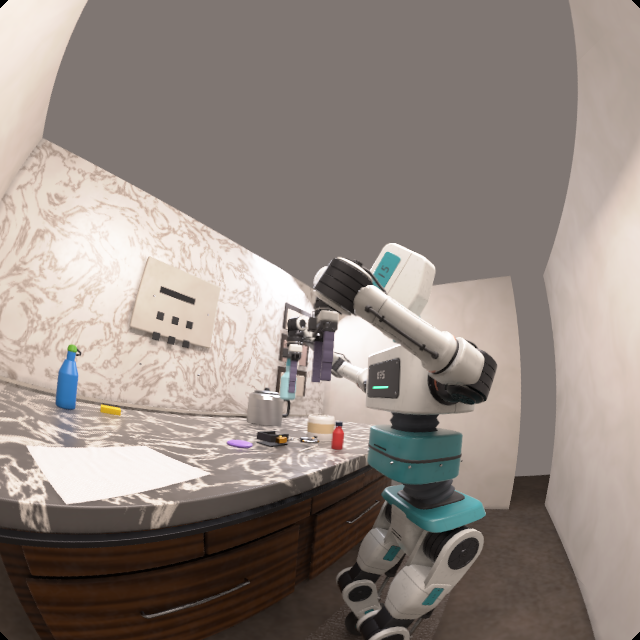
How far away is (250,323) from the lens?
7.717ft

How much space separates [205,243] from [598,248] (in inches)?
106.06

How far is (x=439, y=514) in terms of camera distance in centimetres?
49.5

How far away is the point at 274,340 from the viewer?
258.9 cm

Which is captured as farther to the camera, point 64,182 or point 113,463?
point 64,182

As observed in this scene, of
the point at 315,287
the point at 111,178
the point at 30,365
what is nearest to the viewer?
the point at 315,287

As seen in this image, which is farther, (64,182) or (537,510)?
(537,510)

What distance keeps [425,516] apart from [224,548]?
0.669 meters

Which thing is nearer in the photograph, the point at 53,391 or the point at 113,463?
the point at 113,463

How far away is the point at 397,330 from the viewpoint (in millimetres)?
430

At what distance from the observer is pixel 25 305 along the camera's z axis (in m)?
0.853

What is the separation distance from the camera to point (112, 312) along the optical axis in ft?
4.427

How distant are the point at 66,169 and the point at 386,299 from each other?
6.807ft

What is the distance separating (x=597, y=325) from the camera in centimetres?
97.5

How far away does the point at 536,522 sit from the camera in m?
1.256

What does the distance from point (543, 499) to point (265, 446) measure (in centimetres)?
287.3

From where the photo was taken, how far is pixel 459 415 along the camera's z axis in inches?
89.16

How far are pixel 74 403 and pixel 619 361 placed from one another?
8.346ft

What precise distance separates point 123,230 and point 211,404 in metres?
1.444

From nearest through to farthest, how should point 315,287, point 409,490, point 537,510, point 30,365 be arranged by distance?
point 315,287 < point 409,490 < point 30,365 < point 537,510

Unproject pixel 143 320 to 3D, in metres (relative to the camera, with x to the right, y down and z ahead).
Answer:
(-1.143, 0.003, 1.488)

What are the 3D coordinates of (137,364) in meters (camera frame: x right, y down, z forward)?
(-1.193, 0.291, 1.467)

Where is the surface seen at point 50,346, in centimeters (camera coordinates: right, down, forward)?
(-153.7, 15.1, 98.1)
